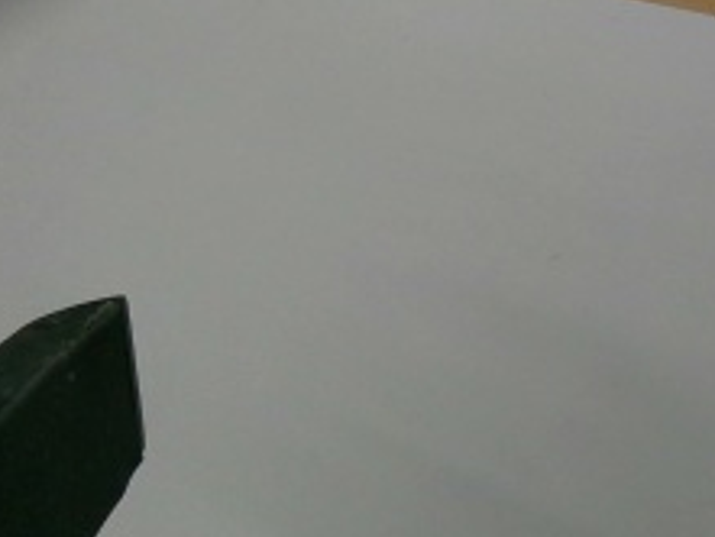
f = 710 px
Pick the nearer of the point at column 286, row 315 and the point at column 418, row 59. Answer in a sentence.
Comparing the point at column 286, row 315 with the point at column 418, row 59, the nearer to the camera is the point at column 286, row 315.
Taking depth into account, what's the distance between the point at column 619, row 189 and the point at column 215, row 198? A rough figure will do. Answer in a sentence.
In the real scene, the point at column 619, row 189 and the point at column 215, row 198 are separated by 168 mm, point to point.
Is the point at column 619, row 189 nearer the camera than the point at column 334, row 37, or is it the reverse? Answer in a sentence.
Between the point at column 619, row 189 and the point at column 334, row 37, the one closer to the camera is the point at column 619, row 189.
